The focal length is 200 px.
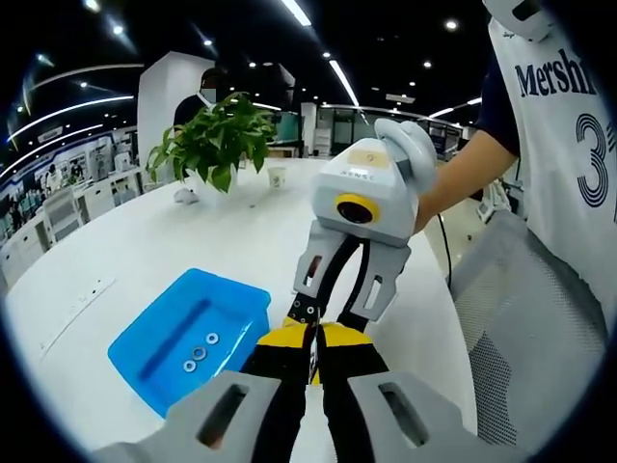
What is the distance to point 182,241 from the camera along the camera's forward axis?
1.264 feet

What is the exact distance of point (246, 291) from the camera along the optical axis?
20.9 cm

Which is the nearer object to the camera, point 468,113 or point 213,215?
point 213,215

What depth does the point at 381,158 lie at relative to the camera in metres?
0.111

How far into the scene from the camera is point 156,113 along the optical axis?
2.023m

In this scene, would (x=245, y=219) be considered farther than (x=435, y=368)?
Yes

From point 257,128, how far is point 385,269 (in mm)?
534

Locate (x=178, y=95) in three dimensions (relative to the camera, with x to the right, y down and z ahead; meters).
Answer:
(-2.106, -2.178, 2.119)

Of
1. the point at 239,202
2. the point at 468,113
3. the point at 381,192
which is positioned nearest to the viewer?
the point at 381,192

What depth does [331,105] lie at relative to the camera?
16.881 ft

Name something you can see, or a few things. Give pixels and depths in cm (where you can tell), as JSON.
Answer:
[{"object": "container", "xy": [164, 338], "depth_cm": 16.9}, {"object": "mesh chair", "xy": [522, 327]}, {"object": "potted plant", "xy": [218, 135], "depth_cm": 41.0}]

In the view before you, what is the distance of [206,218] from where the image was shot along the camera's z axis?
0.497m

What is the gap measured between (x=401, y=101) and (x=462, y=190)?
19.587 ft

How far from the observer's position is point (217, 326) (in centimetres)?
21.0

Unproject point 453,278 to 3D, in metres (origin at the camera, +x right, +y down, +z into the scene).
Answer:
(0.249, 0.079, 0.290)

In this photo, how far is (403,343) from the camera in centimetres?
19.7

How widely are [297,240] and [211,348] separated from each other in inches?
10.66

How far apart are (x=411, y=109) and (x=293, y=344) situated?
652.0cm
